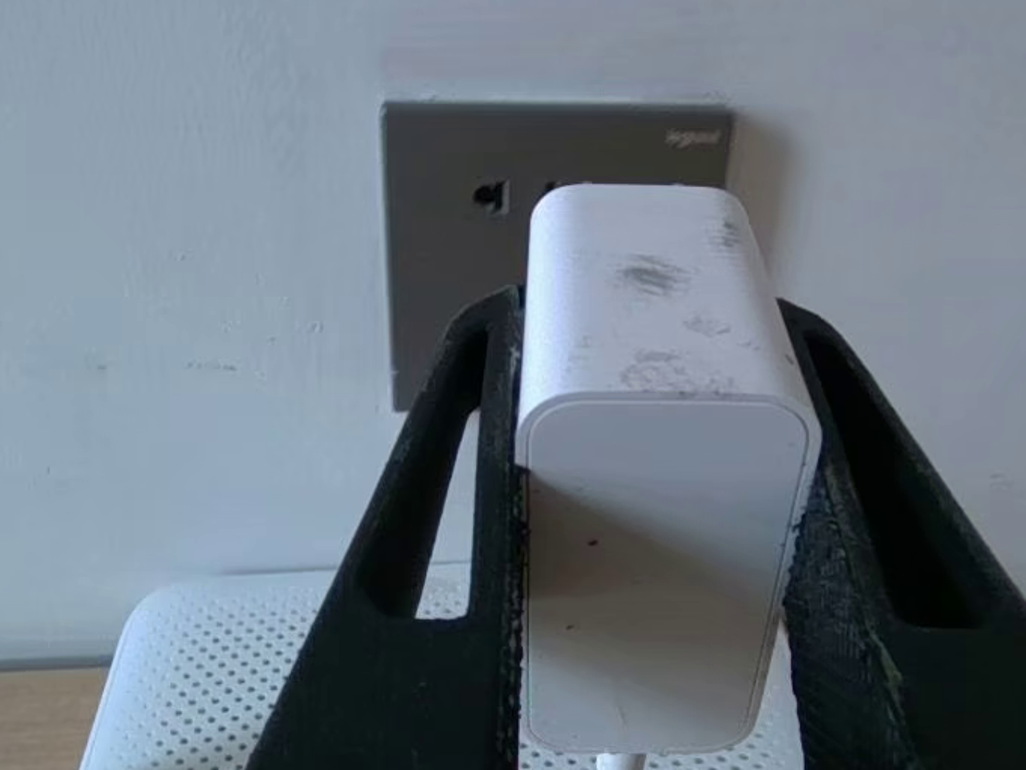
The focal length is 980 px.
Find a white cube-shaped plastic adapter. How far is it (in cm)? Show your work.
Location: (663, 478)
Endpoints: (526, 472), (812, 478)
Size in pixels = √((812 − 526)² + (478 − 472)²) = 286 px
Physical size ≈ 3.0 cm
Depth = focal length × physical size / size in pixels = 980 × 3.0 / 286 = 10.3 cm
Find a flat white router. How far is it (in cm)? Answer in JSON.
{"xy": [196, 721], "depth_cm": 28.8}
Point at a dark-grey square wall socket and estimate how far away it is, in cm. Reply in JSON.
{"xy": [457, 235], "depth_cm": 25.4}
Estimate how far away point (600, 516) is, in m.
0.105
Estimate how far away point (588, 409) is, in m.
0.097
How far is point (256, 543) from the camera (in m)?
0.311
